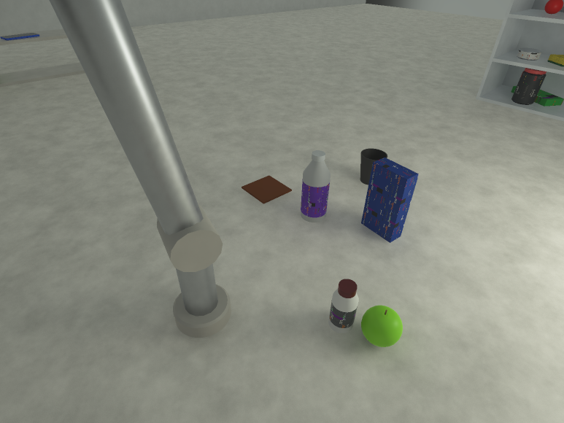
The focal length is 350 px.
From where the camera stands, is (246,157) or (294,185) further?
(246,157)

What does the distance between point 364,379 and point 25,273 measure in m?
0.676

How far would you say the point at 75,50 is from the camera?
1.066ft

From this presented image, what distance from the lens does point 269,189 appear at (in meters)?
0.953

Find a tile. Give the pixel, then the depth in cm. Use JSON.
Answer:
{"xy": [266, 189], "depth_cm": 95.2}

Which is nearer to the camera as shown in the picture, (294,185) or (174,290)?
(174,290)

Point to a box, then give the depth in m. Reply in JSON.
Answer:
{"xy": [388, 198], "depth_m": 0.746}

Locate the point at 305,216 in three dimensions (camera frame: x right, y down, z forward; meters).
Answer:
(0.057, 0.013, 0.846)

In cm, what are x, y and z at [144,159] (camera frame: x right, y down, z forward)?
(-15.5, -5.9, 39.2)

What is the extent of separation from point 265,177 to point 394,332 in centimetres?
58.7

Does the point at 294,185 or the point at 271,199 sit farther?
the point at 294,185

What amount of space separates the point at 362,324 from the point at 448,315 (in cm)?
18.2

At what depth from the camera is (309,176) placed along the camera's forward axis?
30.67 inches

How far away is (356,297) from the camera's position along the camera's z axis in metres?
0.562

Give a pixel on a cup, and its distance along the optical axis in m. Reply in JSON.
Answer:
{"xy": [368, 163], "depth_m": 0.942}

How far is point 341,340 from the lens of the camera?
58.6 cm

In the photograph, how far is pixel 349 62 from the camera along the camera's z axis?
7.036ft

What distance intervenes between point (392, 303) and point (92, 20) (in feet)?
2.009

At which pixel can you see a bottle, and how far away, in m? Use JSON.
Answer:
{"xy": [315, 189], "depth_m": 0.788}

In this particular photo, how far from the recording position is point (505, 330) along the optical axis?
0.607 m

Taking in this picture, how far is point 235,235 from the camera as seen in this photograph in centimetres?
80.2
